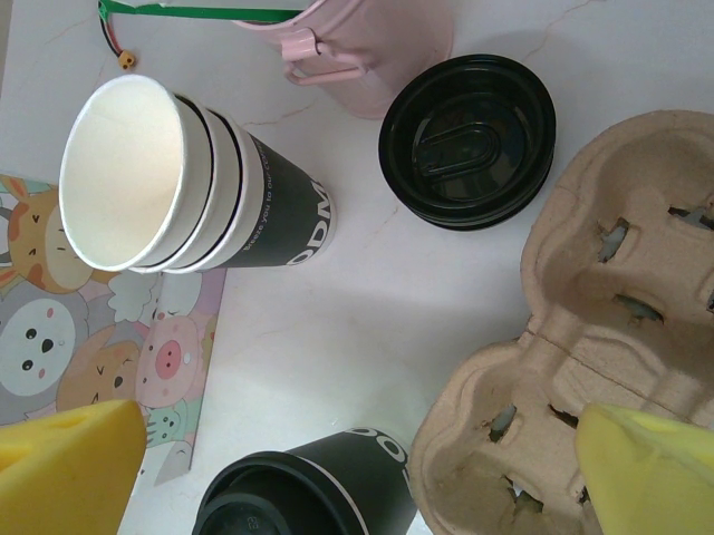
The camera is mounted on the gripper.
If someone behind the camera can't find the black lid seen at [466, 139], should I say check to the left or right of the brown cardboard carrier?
left
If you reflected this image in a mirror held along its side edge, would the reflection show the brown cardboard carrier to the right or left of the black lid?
left
